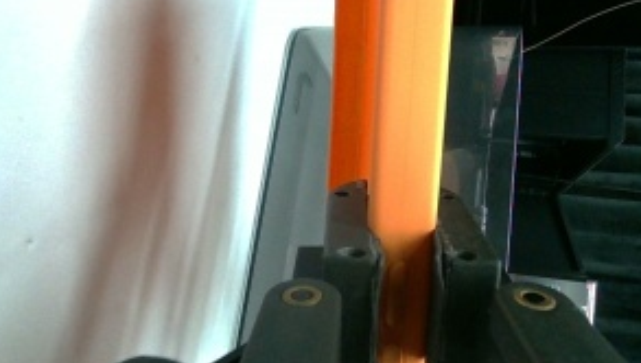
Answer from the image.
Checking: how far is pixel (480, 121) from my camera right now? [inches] 7.1 inches.
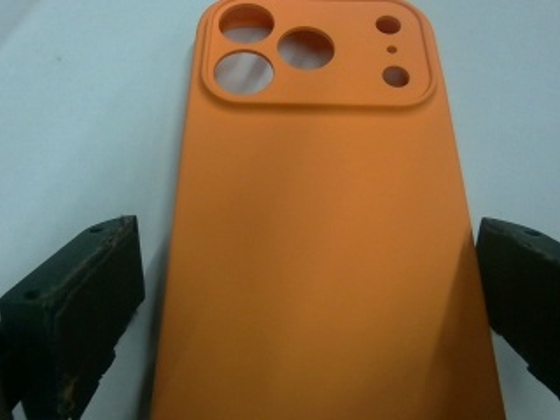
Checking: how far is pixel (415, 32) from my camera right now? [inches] 4.1 inches.
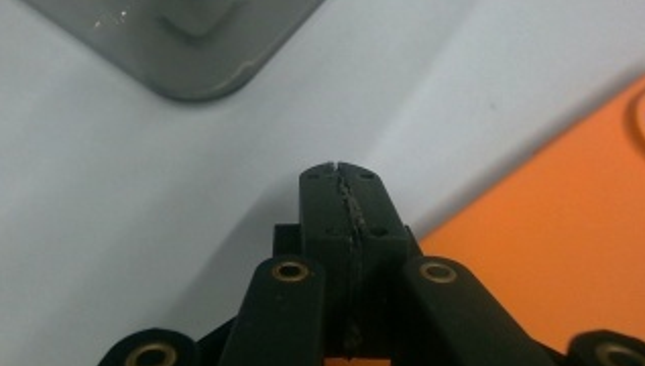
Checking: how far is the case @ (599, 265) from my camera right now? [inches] 3.8 inches.
